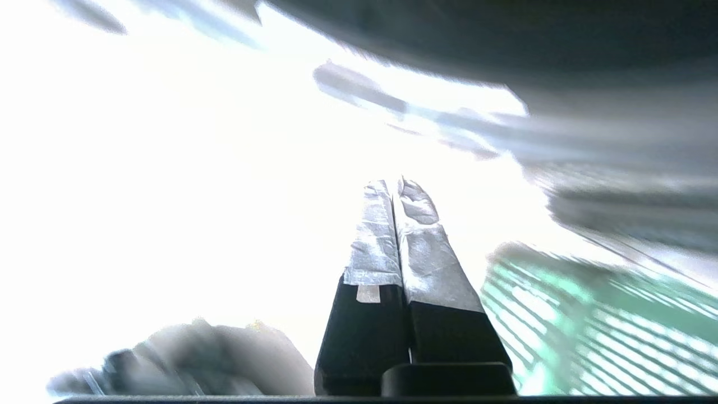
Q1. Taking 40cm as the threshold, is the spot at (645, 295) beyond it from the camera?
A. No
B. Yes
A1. B

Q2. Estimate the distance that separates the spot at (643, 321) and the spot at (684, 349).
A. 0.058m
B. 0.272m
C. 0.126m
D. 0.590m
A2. A

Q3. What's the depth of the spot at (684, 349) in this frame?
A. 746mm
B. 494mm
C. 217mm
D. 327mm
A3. B

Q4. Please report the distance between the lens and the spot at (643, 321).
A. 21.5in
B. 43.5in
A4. A

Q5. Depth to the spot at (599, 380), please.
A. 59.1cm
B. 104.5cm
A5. A

